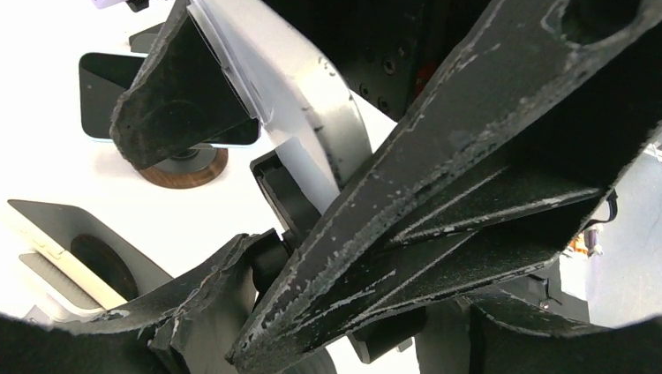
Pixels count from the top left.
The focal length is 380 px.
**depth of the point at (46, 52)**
Relative to the camera, the point at (46, 52) sits at a depth of 460mm.

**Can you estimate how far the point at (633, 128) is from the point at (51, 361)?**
The distance from the point at (51, 361) to the point at (633, 128) is 94mm.

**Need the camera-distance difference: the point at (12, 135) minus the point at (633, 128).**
Measured from the camera, the point at (12, 135) sits behind the point at (633, 128) by 306mm.

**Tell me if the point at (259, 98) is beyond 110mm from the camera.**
No.

